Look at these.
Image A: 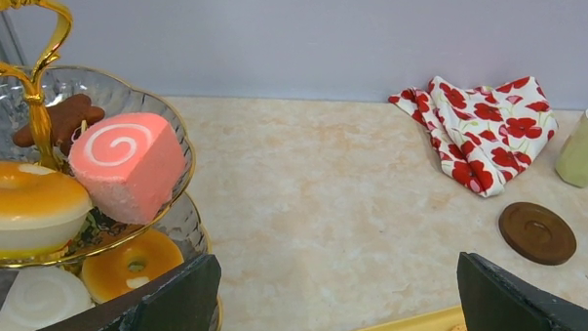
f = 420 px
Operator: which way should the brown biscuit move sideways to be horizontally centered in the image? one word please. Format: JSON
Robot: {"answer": "right"}
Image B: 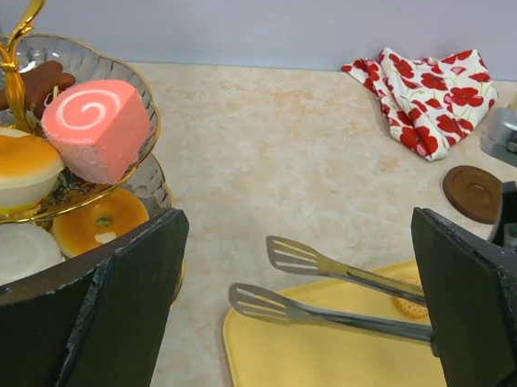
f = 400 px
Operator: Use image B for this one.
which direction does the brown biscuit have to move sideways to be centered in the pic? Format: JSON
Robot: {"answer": "right"}
